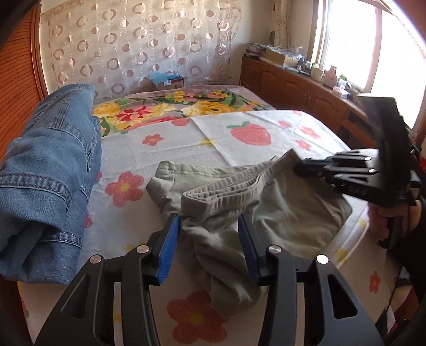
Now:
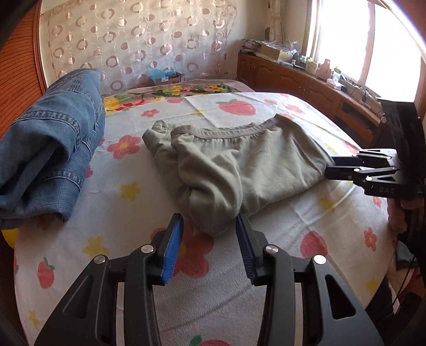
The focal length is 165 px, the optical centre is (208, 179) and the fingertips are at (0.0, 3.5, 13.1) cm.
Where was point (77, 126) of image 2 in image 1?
[64, 190]
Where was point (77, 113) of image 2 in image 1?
[61, 170]
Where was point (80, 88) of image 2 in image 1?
[65, 123]
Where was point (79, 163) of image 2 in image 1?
[75, 218]
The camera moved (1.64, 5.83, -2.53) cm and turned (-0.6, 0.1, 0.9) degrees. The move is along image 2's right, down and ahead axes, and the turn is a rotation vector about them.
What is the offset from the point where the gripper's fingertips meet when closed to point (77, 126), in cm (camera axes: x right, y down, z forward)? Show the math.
Same point in image 1: (64, 190)
Lens distortion: too large to triangulate
Depth ≈ 11.2 cm
Right of the camera ≈ -12.3 cm
Down from the camera ≈ -5.0 cm
Offset = (right, down, depth) - fingertips = (-12.3, -5.0, 11.2) - (0.0, 3.5, 13.1) = (-12.3, -8.5, -1.9) cm
Between the fingers? no
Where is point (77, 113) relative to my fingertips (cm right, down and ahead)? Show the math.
Same point in image 1: (61, 170)
Lens distortion: too large to triangulate
Depth ≈ 11.2 cm
Right of the camera ≈ -12.8 cm
Down from the camera ≈ -6.5 cm
Offset = (right, down, depth) - fingertips = (-12.8, -6.5, 11.2) - (0.0, 3.5, 13.1) = (-12.8, -10.0, -1.9) cm
Between the fingers? no
